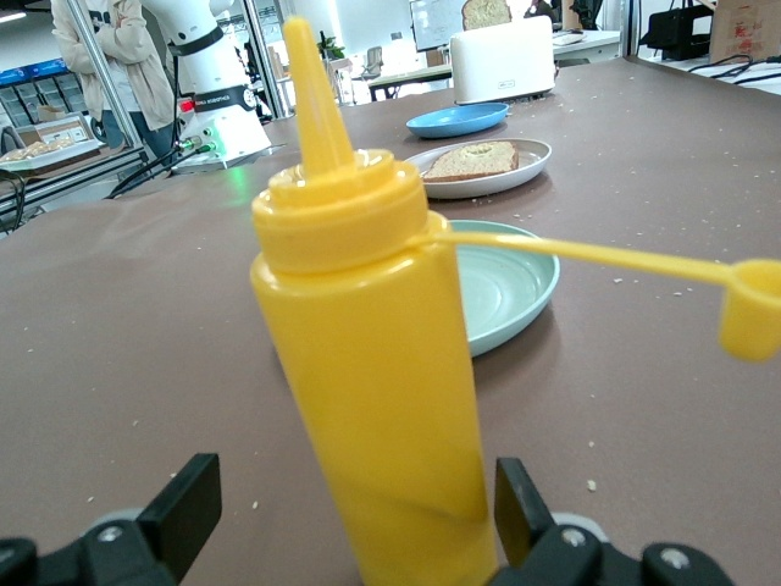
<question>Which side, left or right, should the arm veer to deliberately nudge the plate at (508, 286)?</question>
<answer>Right</answer>
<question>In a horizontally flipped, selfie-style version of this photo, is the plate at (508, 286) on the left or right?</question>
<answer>Left</answer>
